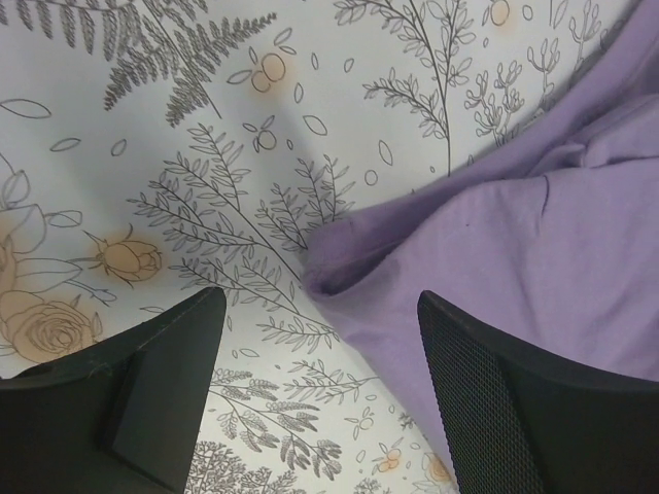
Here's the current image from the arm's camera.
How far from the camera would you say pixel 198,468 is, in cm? 19.0 centimetres
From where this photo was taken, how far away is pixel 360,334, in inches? 7.0 inches
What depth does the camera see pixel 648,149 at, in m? 0.188 metres
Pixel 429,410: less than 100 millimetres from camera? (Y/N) N
